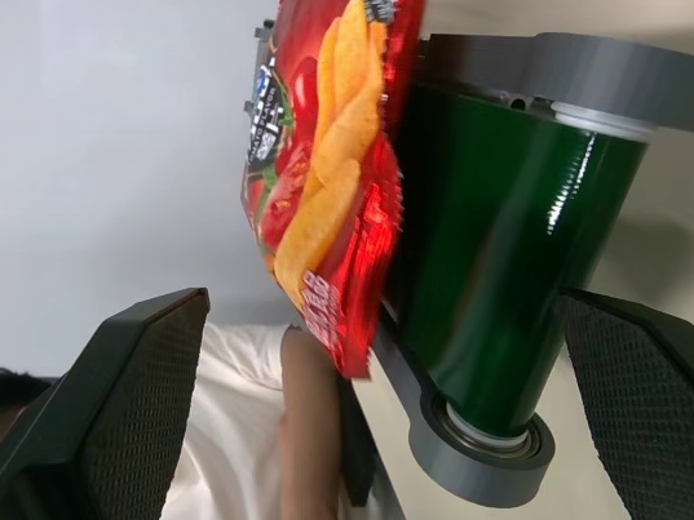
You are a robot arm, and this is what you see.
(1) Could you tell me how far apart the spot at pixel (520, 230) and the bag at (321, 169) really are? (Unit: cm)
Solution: 6.2 cm
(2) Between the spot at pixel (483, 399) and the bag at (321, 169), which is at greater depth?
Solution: the bag at (321, 169)
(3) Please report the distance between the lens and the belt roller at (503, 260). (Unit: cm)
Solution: 10.1 cm
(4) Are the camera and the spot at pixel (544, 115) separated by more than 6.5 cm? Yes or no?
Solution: yes
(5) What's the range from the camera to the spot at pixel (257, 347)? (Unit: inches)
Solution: 33.4 in
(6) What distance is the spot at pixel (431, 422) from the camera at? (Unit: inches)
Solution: 4.6 in
